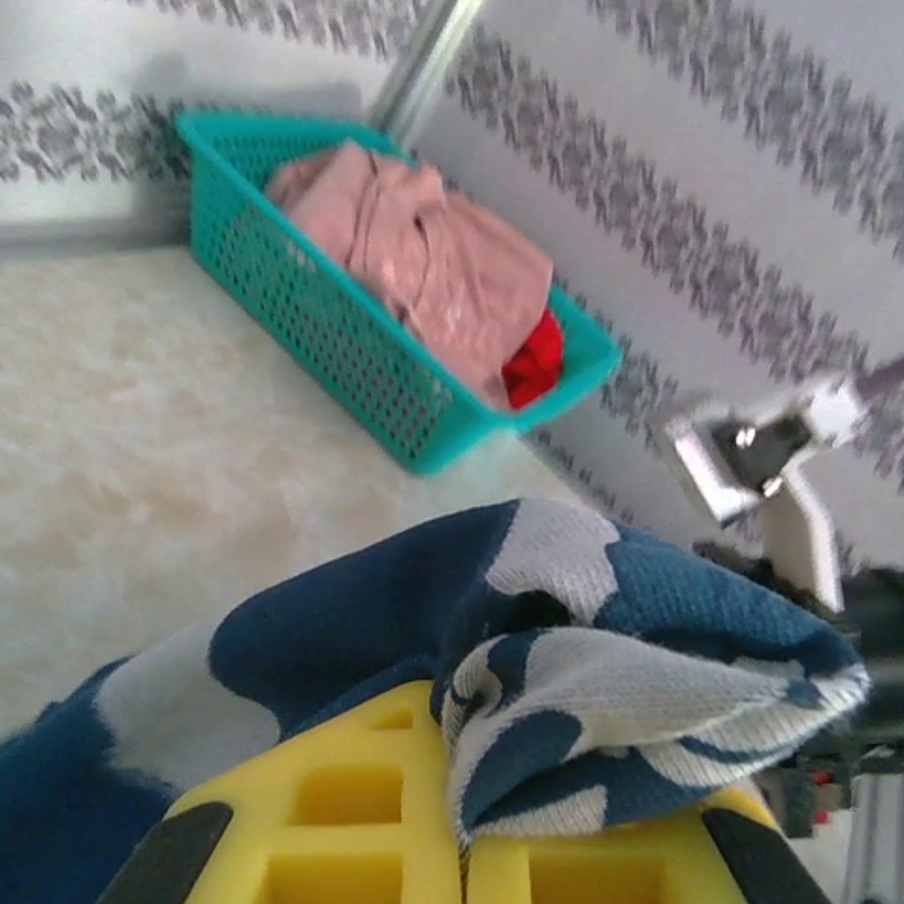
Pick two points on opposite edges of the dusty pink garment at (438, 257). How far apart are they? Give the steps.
Actual span ≈ 23.8 cm
Edges: (327, 153), (526, 339)
Span in pixels = √((526 − 327)² + (339 − 153)²) = 272 px
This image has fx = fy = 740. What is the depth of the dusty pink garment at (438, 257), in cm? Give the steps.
Distance = focal length × actual span ÷ span in pixels = 740 × 23.8 ÷ 272 = 64.8 cm
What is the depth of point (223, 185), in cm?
53.5
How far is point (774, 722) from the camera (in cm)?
6.0
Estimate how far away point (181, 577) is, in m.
0.41
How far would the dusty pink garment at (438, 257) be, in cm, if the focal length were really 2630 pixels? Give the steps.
Distance = focal length × actual span ÷ span in pixels = 2630 × 23.8 ÷ 272 = 230.1 cm
